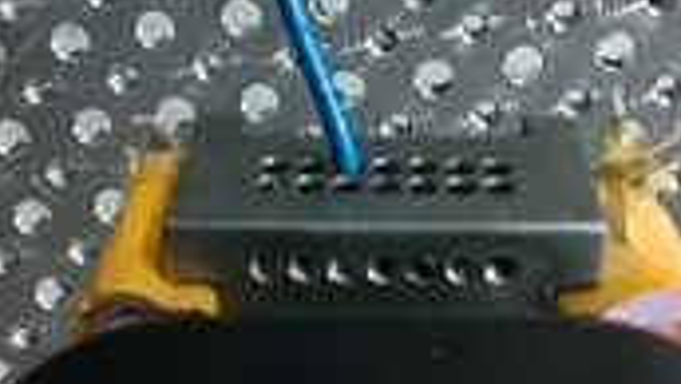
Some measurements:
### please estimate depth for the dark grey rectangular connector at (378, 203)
~11.8 cm

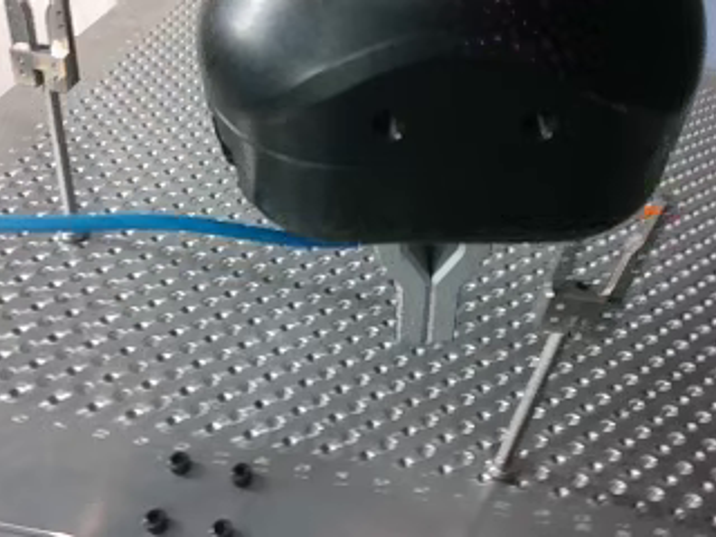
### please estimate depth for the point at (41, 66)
~36.9 cm

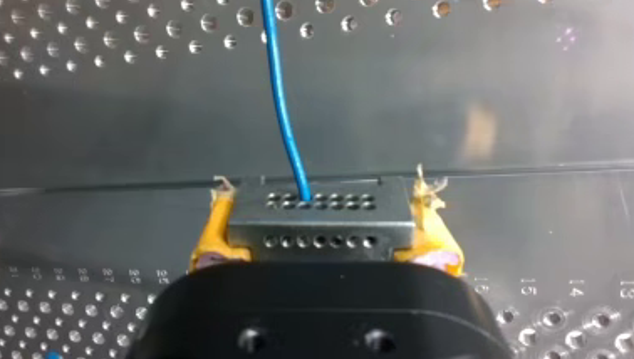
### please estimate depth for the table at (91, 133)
~29.3 cm

